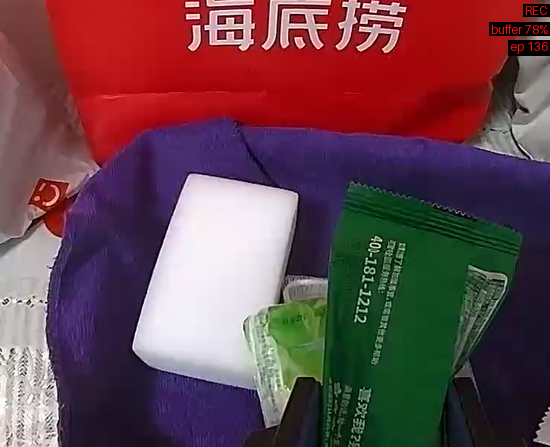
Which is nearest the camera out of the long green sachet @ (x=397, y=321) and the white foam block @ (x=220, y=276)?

The long green sachet.

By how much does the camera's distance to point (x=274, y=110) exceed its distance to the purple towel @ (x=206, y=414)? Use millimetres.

Approximately 56 mm.

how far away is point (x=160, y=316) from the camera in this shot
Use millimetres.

Approximately 171 mm.

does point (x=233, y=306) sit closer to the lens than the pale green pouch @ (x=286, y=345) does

No.

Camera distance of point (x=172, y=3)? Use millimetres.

Approximately 185 mm.

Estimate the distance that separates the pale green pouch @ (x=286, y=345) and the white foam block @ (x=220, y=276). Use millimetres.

Approximately 44 mm.

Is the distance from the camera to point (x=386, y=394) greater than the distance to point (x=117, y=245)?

No.

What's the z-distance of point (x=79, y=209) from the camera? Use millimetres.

Approximately 185 mm.

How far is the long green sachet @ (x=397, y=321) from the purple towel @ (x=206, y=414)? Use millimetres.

Approximately 99 mm.

